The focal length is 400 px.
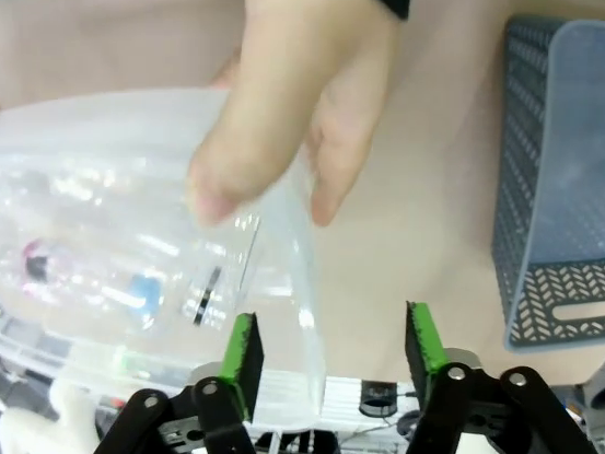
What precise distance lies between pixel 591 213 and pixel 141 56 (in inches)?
19.95

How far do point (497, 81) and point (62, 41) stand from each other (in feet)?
1.450

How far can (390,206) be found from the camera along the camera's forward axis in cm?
40.8

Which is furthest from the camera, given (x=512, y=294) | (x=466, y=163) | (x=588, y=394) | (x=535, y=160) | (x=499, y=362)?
(x=588, y=394)

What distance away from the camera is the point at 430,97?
0.334 metres

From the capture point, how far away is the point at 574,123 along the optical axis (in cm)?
31.3

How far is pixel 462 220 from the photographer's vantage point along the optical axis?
0.404 m

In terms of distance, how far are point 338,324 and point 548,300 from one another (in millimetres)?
274

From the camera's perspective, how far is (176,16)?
1.057 feet

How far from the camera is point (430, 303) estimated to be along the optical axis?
1.580ft

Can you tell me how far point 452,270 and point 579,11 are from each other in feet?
1.047

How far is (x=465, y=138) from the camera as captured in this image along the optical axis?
35.0cm

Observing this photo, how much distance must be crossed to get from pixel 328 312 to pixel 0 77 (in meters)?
0.538

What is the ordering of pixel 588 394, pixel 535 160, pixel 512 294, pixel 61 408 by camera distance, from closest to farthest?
pixel 535 160 → pixel 512 294 → pixel 61 408 → pixel 588 394

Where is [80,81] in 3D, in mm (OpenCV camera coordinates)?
(-245, -161, 371)

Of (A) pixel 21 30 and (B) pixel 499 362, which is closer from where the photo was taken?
(A) pixel 21 30

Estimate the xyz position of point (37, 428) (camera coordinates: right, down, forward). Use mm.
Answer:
(-545, 400, 605)

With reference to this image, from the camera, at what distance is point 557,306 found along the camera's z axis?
36.1cm

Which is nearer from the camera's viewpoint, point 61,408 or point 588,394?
point 61,408

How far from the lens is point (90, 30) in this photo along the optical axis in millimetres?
335

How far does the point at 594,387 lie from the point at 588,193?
2441 millimetres

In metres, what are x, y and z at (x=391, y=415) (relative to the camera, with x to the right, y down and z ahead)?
(0.178, 0.383, 0.735)

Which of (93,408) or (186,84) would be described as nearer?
(186,84)
